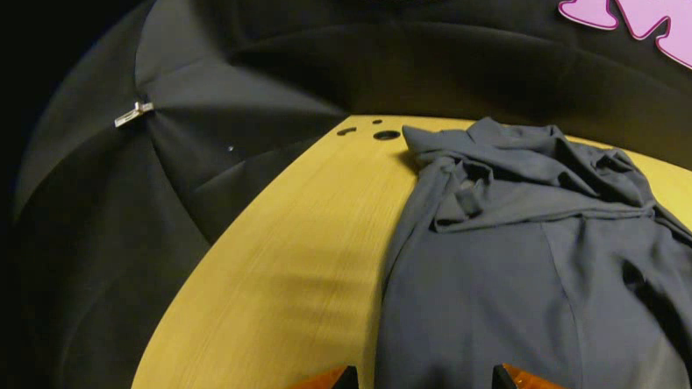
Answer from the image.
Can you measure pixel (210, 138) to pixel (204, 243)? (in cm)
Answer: 28.9 centimetres
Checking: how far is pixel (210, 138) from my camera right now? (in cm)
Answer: 65.3 centimetres
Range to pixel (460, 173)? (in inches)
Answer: 13.2 inches
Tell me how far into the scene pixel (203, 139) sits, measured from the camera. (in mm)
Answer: 640 millimetres
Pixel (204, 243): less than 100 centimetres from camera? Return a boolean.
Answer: True
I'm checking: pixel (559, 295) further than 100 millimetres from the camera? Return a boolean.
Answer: True
